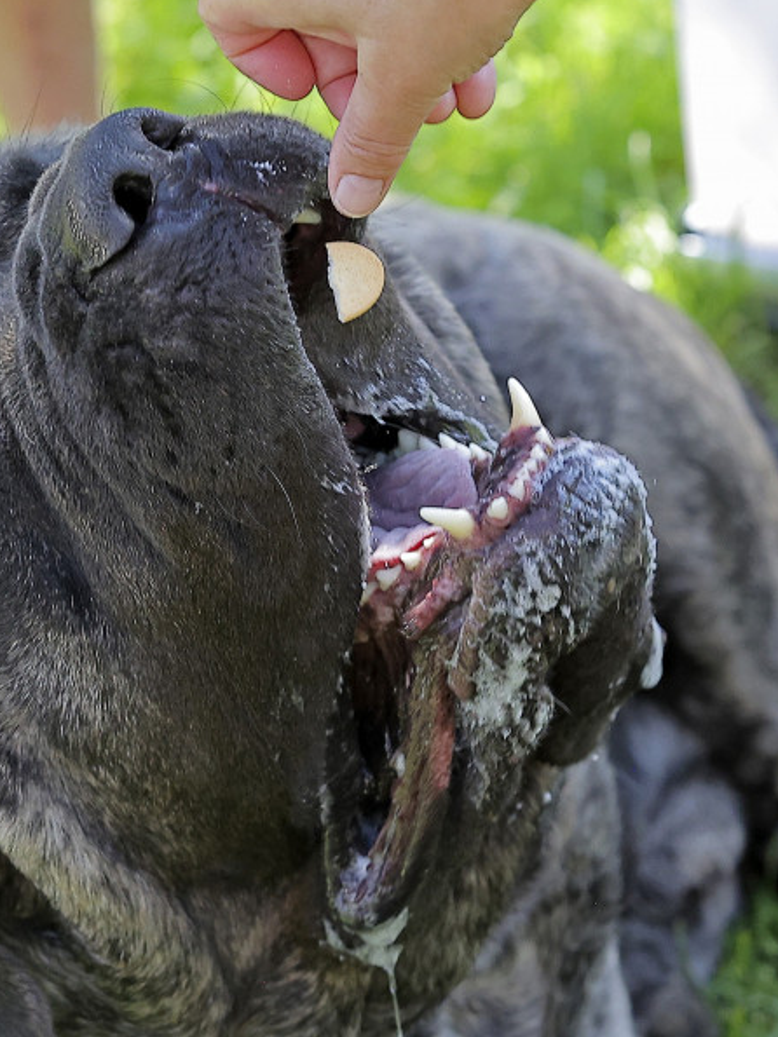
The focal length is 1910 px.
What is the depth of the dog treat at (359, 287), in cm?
242.6
